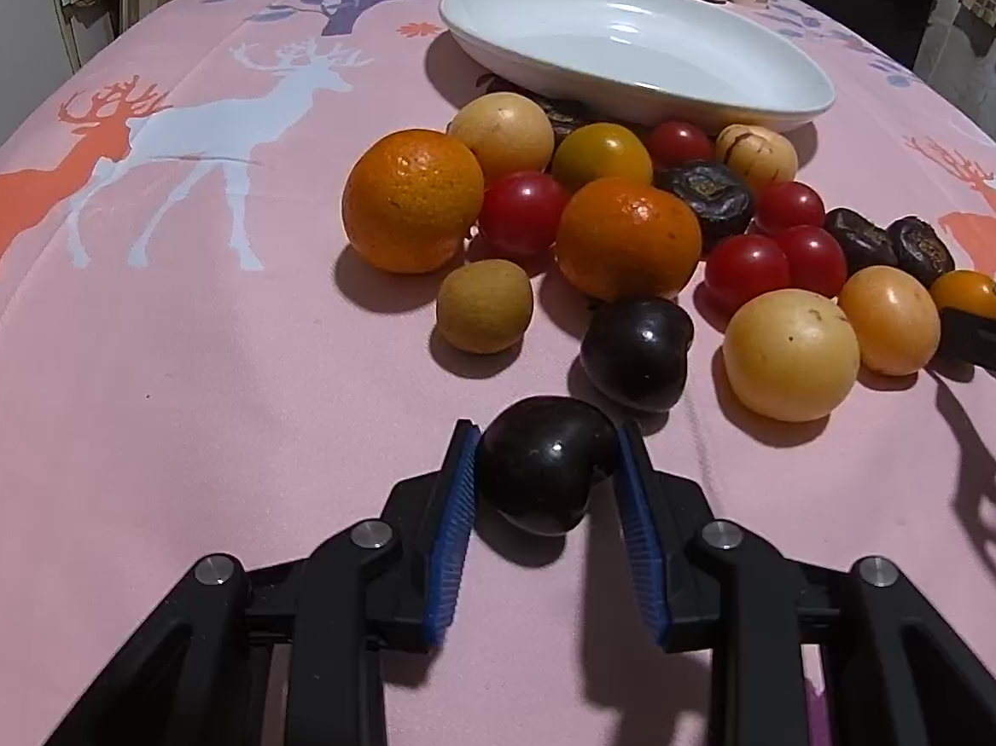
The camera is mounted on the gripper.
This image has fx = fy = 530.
- Which horizontal direction does the small tan fruit seen at <483, 309> take toward the white oval dish seen at <649, 55> in this image, right or left?
= right
- Is the small dark fruit seen at <544, 452> over 1 centimeter across? True or false?
= true
- quick one: in the image, would the small dark fruit seen at <544, 452> go down or up to get to the small tan fruit seen at <483, 309>?
= up
- Is the small tan fruit seen at <483, 309> too wide for a 1 centimeter grip? True or false?
= true
- Relative to where the small orange seen at <626, 236> is, is the white oval dish seen at <649, 55> farther from the lens or closer to it?
= farther
